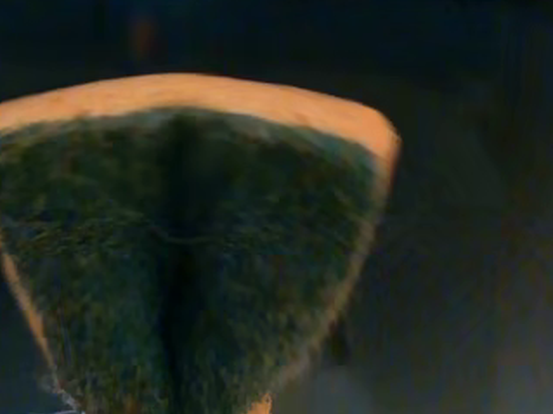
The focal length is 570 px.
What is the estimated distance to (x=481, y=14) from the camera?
21.8cm

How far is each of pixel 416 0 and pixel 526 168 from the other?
73mm

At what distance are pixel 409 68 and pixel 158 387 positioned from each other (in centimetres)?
16.2

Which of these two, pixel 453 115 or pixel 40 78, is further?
pixel 453 115

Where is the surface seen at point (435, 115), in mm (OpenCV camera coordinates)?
(54, -32, 210)

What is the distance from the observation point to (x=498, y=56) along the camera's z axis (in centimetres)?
22.1

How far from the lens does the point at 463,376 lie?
0.694 ft

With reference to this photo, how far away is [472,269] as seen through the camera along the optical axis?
21.5cm

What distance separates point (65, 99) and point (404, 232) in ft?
0.40

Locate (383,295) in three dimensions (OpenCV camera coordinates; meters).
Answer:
(0.035, 0.030, 0.198)

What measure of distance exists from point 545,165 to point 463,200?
0.04m

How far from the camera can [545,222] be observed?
0.749 ft

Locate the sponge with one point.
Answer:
[177, 269]

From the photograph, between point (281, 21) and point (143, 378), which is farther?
point (281, 21)

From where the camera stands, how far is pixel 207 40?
176 mm

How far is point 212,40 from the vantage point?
176 mm

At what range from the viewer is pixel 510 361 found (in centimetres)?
22.1
